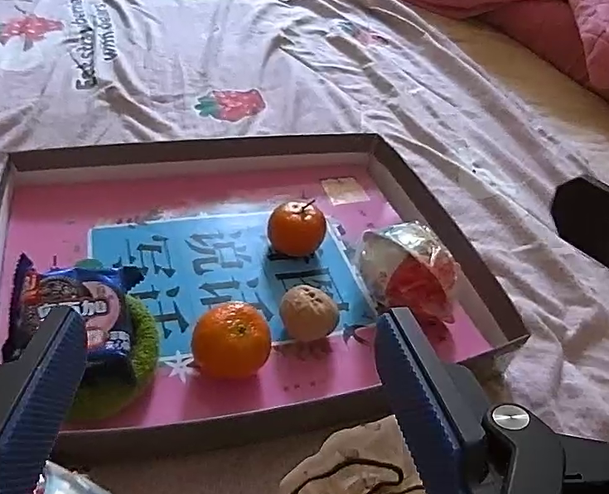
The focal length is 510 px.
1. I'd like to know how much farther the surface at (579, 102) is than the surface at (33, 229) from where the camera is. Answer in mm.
371 mm
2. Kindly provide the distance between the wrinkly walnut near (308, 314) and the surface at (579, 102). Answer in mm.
638 mm
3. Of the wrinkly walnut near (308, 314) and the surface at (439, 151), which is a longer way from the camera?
The surface at (439, 151)
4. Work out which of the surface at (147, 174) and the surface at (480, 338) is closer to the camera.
The surface at (480, 338)
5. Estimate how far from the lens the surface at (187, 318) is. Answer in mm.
289 mm
